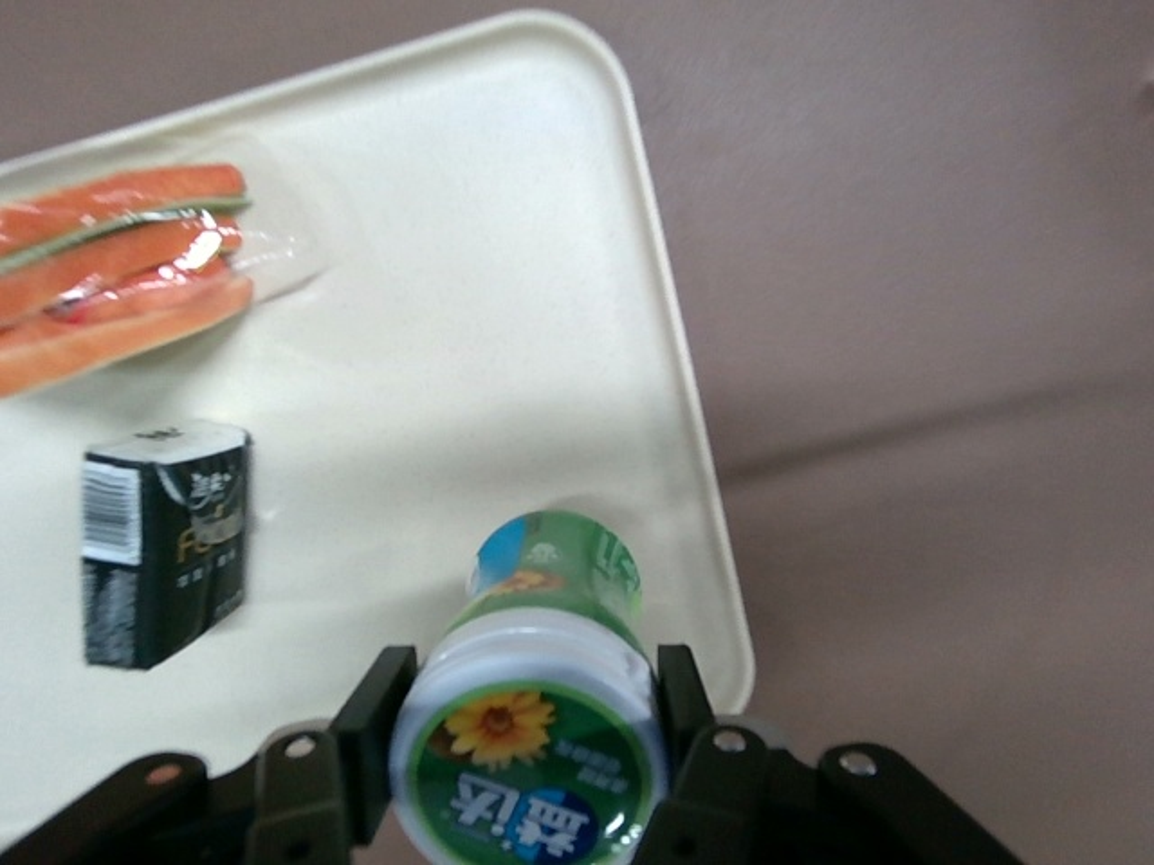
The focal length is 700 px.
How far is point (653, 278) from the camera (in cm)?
24.3
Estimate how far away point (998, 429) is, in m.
0.247
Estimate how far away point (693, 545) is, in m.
0.260
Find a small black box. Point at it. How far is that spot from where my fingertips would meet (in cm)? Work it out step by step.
Where the fingertips would meet: at (541, 672), depth ≈ 15.5 cm
Small black box: at (163, 541), depth ≈ 22.4 cm
Ahead = object depth - fingertip depth = 22.4 - 15.5 = 6.9 cm
Right of the fingertips ≈ -12.8 cm
Down from the fingertips ≈ -1.8 cm
Straight-line distance = sqrt(ahead^2 + right^2 + down^2) = sqrt(6.9^2 + (-12.8)^2 + (-1.8)^2) = 14.7 cm
